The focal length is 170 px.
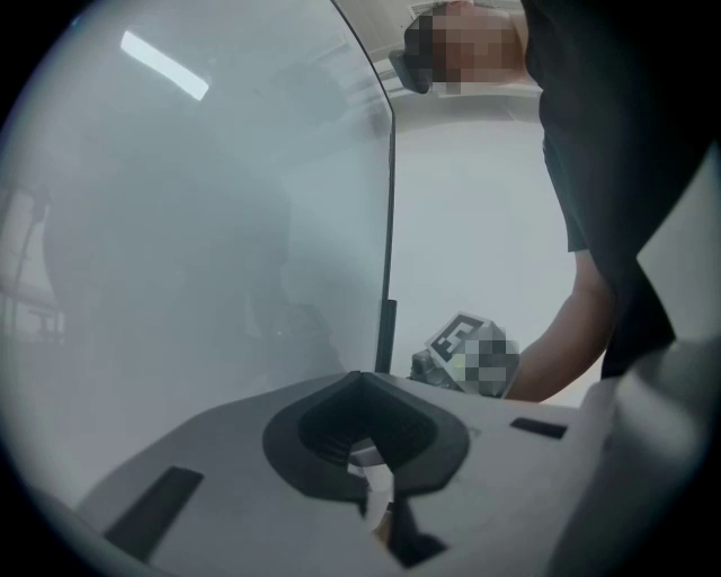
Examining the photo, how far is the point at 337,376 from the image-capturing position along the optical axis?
9.7 cm

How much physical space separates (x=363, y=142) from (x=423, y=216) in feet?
2.515

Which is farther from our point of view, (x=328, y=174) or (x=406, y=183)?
(x=406, y=183)

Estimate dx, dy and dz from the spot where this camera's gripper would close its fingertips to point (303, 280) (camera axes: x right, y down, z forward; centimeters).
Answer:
(-5.3, -6.0, 2.1)

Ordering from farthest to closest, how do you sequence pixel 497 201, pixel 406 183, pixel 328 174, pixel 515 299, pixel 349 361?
pixel 406 183 → pixel 497 201 → pixel 515 299 → pixel 349 361 → pixel 328 174

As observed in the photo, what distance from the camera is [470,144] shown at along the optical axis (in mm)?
831

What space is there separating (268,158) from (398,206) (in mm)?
1017

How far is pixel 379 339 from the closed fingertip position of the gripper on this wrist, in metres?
0.159

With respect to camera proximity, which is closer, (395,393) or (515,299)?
(395,393)

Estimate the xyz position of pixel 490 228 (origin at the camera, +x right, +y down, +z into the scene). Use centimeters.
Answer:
(65.5, -30.3, 70.8)

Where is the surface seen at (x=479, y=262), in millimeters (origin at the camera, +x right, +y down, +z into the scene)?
(566, -125, 710)

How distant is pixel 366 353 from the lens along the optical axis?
9.16 inches

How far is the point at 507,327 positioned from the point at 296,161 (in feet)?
2.930

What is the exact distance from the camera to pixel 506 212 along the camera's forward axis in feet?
2.228

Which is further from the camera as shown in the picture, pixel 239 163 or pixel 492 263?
pixel 492 263

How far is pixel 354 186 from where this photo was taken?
0.200 m

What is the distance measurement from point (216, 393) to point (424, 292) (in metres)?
0.832

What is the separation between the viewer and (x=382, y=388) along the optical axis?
0.083 m

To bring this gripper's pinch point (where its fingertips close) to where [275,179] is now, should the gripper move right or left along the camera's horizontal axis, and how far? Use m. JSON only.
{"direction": "left", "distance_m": 0.067}

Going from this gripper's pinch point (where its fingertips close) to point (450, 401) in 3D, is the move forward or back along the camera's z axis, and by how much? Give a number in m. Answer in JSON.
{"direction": "back", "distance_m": 0.051}

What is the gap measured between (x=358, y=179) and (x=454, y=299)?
71.1cm

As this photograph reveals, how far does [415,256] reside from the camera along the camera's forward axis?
86.0 centimetres

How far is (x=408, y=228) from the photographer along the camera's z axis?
0.912 meters

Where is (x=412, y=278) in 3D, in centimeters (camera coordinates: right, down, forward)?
(26.6, -4.7, 84.2)

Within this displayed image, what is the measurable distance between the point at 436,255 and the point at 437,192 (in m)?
0.411

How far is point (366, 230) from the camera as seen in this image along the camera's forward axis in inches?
9.09

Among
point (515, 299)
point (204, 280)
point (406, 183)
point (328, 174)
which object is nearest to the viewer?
point (204, 280)
